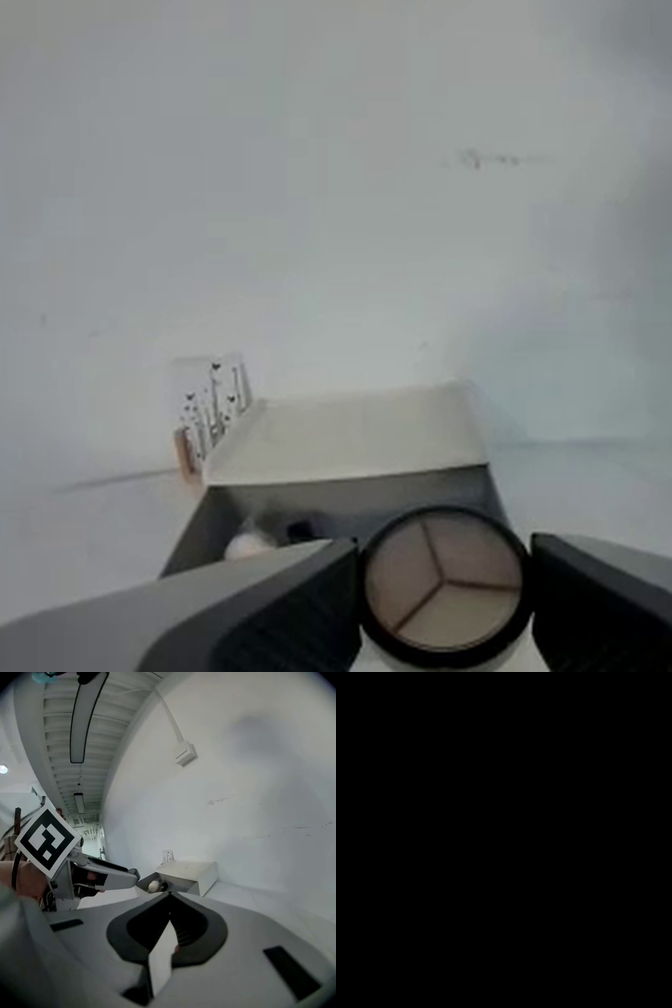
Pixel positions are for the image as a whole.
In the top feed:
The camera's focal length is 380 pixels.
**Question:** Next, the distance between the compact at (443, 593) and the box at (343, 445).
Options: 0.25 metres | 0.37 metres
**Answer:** 0.25 metres

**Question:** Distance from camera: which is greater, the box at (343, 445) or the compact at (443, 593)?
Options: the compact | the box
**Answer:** the box

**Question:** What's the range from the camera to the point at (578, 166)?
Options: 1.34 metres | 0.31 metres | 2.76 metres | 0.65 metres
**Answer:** 0.31 metres

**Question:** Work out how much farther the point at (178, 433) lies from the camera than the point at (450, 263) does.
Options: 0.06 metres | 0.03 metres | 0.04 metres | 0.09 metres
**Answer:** 0.09 metres

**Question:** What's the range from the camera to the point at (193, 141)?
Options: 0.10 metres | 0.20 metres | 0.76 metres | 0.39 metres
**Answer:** 0.39 metres

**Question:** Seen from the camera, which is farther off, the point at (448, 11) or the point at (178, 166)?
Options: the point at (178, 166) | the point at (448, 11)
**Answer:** the point at (178, 166)

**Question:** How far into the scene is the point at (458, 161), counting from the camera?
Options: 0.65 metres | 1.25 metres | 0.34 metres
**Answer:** 0.34 metres

